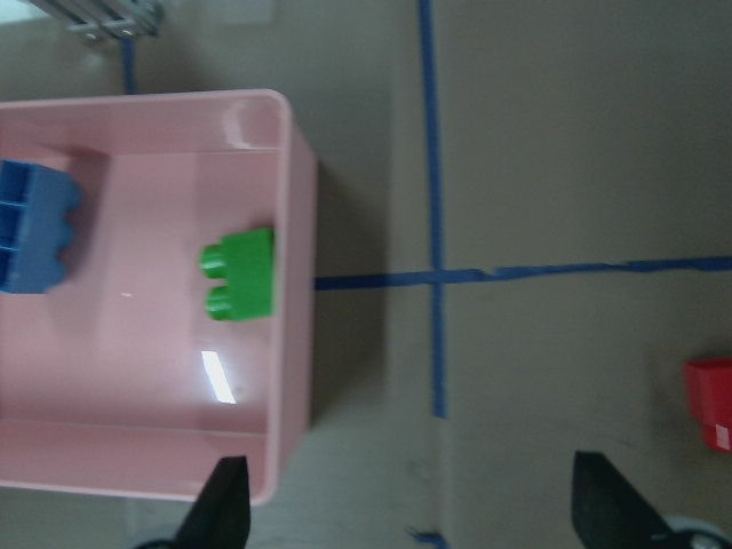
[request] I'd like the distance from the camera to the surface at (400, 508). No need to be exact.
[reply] Its depth is about 39 centimeters.
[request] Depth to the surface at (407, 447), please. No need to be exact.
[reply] That's 39 centimeters.
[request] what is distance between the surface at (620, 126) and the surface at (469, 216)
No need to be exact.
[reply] Roughly 12 centimeters in a straight line.
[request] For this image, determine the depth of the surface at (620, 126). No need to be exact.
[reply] Its depth is about 37 centimeters.
